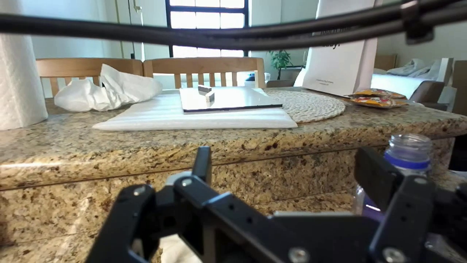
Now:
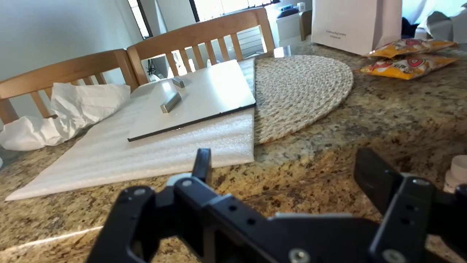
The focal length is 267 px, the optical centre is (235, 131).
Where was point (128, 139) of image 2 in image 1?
[184, 110]
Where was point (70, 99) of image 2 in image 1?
[115, 80]
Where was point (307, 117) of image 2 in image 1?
[321, 115]
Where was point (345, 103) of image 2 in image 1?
[343, 114]
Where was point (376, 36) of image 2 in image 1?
[356, 85]
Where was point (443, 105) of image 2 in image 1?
[404, 119]
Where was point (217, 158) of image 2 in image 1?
[271, 122]
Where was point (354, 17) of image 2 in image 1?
[341, 71]
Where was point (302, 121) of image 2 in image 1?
[319, 116]
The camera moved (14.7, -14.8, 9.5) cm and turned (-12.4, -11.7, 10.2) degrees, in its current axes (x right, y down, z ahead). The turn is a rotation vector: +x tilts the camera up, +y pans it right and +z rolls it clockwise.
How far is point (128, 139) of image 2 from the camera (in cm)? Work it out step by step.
In image 1: (184, 110)
Lens distortion: small
Without the rotation = (184, 110) rotated by (12.4, 11.7, -10.2) degrees = (230, 56)
Parallax in x = 230 - 128 = 102 px
Pixels from centre = 230 - 235 = -5 px
Depth = (focal length * move right - pixels from centre * move ahead) / parallax = (267 * 14.7 - (-5) * 9.5) / 102 = (3924.9 - (-47.5)) / 102 = 3972.4 / 102 = 38.9 cm
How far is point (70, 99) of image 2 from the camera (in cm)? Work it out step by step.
In image 1: (115, 80)
Lens distortion: small
Without the rotation = (115, 80) rotated by (12.4, 11.7, -10.2) degrees = (159, 40)
Parallax in x = 159 - 70 = 89 px
Pixels from centre = 159 - 235 = -76 px
Depth = (focal length * move right - pixels from centre * move ahead) / parallax = (267 * 14.7 - (-76) * 9.5) / 89 = (3924.9 - (-722)) / 89 = 4646.9 / 89 = 52.2 cm
